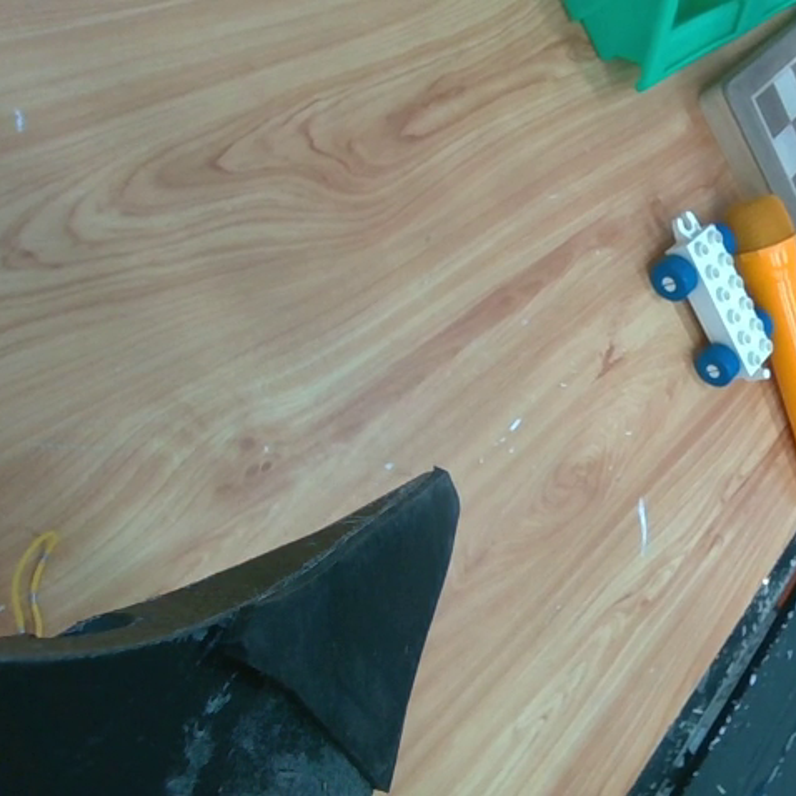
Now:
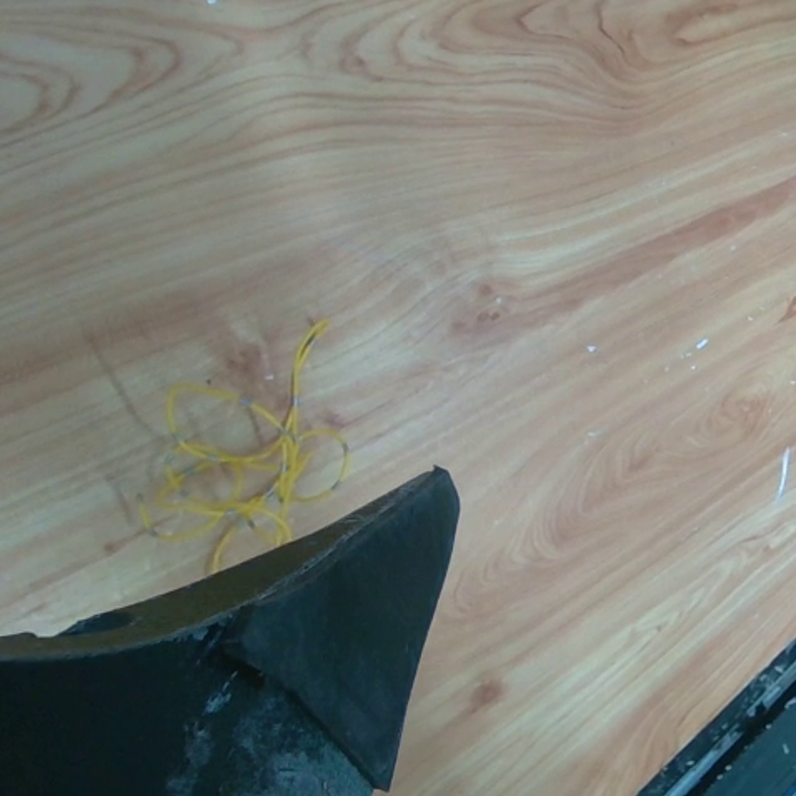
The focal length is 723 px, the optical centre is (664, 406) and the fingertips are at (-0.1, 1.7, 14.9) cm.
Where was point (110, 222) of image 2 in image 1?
out of view
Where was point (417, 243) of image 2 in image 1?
[151, 420]
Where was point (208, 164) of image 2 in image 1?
out of view
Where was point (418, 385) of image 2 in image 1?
[192, 562]
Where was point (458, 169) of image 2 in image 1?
[180, 331]
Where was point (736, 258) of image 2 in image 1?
[531, 331]
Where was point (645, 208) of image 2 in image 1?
[413, 312]
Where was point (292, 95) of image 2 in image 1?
out of view
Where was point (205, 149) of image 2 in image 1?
out of view
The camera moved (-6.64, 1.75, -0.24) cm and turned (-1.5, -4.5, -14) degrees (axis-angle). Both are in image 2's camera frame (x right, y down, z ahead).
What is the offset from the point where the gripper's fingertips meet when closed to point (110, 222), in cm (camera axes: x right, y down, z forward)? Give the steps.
Same point in image 1: out of view, so can't triangulate
Depth ≈ 21.3 cm
Right of the camera ≈ -16.6 cm
Down from the camera ≈ -5.5 cm
From the fingertips = (right, down, depth) - fingertips = (-16.6, -5.5, 21.3) - (-0.1, 1.7, 14.9) = (-16.5, -7.2, 6.4) cm
Would the fingertips close on that exact spot? no
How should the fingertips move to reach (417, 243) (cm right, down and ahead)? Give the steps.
Same point in image 1: (151, 420)
Lens distortion: small
With the camera's turn undone = (151, 420) rotated by (1.5, 4.5, 14) degrees = (244, 289)
Parallax in x = 244 - 417 = -173 px
Pixels from centre = 244 - 664 = -420 px
Depth = (focal length · move right - pixels from centre · move ahead) / parallax = (723 · (-6.64) - (-420) · (-0.24)) / (-173) = (-4800.72 - 100.8) / (-173) = -4901.52 / (-173) = 28.3 cm
Right of the camera = (x - centre x) · depth / focal length = (417 - 664) · 28.3 / 723 = -9.7 cm
Down from the camera = (y - centre y) · depth / focal length = (243 - 406) · 28.3 / 723 = -6.4 cm
From the fingertips = (right, down, depth) - fingertips = (-9.7, -6.4, 28.3) - (-0.1, 1.7, 14.9) = (-9.6, -8.1, 13.4) cm
Would the fingertips close on that exact spot? no
